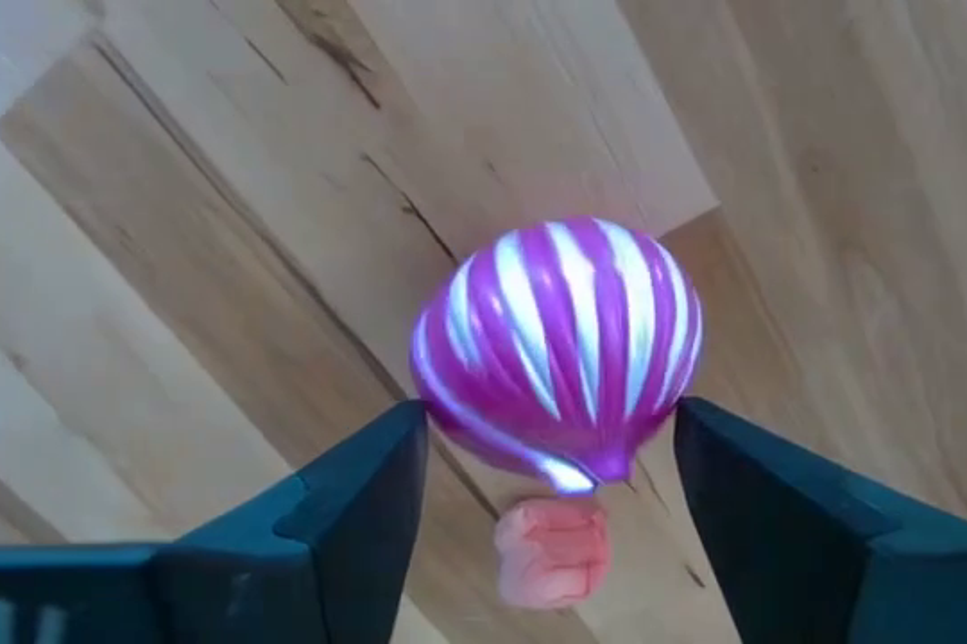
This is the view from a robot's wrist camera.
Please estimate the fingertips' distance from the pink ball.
about 2.4 centimetres

